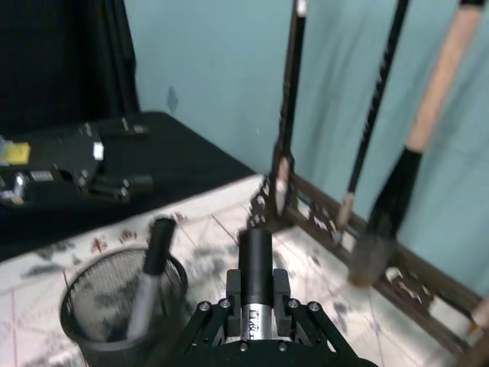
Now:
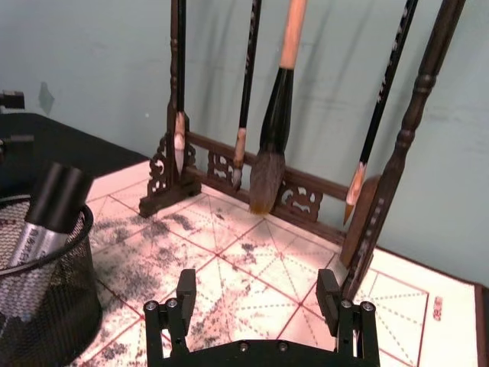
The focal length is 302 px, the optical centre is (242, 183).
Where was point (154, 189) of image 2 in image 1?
[253, 223]
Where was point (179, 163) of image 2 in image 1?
[279, 205]
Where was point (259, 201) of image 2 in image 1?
[359, 276]
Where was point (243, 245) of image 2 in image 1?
[335, 305]
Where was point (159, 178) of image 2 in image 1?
[259, 213]
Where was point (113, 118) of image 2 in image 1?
[226, 128]
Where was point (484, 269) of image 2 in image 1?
out of view
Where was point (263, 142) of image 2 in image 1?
[372, 221]
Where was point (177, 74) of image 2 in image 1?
[287, 116]
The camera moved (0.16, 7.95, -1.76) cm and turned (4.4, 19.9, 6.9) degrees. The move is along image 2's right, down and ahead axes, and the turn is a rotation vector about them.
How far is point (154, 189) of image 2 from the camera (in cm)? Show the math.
Match in image 1: (253, 223)
Lens distortion: small
With the camera's turn undone = (253, 223) rotated by (-4.4, -19.9, -6.9) degrees = (151, 254)
Shift in y = 254 − 189 = 65 px
Pixels from centre = 254 − 183 = 71 px
Depth = (focal length × move down − pixels from centre × move ahead) ÷ shift = (302 × 7.95 − 71 × (-1.76)) ÷ 65 = (2400.9 − (-124.96)) ÷ 65 = 2525.86 ÷ 65 = 38.9 cm
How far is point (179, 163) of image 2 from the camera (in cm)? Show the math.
Match in image 1: (279, 205)
Lens distortion: small
With the camera's turn undone = (279, 205) rotated by (-4.4, -19.9, -6.9) degrees = (177, 231)
Shift in y = 231 − 163 = 68 px
Pixels from centre = 231 − 183 = 48 px
Depth = (focal length × move down − pixels from centre × move ahead) ÷ shift = (302 × 7.95 − 48 × (-1.76)) ÷ 68 = (2400.9 − (-84.48)) ÷ 68 = 2485.38 ÷ 68 = 36.5 cm
